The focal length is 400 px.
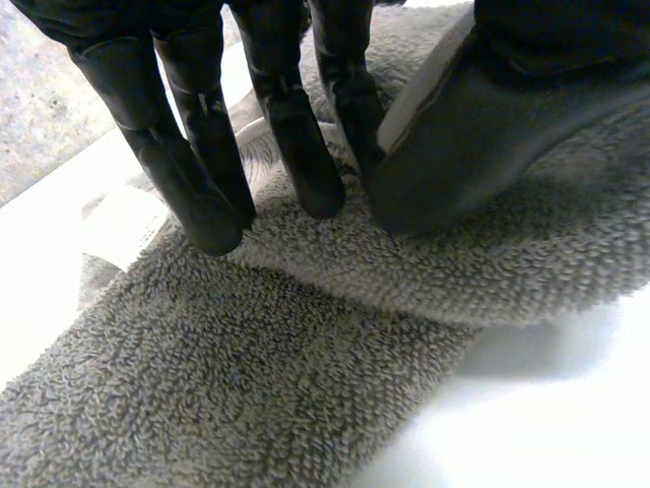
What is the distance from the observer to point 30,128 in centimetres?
59.3

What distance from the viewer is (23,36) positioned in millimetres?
581

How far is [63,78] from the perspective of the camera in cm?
62.6

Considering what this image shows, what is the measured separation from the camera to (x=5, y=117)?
0.57 metres

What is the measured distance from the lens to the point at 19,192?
58.3 cm

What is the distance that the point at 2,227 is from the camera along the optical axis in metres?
0.50

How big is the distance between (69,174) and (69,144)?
8.7 cm

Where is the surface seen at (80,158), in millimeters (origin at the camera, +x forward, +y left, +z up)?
(618, 383, 140)

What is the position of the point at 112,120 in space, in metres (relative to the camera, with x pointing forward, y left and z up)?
(0.690, 0.373, 0.221)

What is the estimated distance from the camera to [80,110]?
2.127ft

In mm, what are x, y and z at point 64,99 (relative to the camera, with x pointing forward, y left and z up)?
(627, 415, 235)

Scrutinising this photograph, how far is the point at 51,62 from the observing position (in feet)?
2.00

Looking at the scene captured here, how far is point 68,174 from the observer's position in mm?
583
